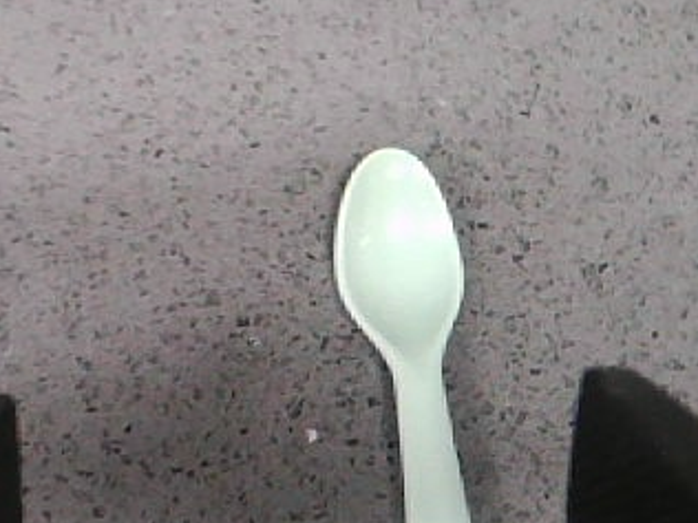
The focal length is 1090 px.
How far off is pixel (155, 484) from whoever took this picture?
about 27.4 cm
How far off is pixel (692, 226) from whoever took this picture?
about 31.3 cm
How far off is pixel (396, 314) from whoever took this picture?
about 28.1 cm
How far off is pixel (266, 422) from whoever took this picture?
about 28.1 cm
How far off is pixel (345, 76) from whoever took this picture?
about 30.8 cm
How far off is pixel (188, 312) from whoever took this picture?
about 28.5 cm
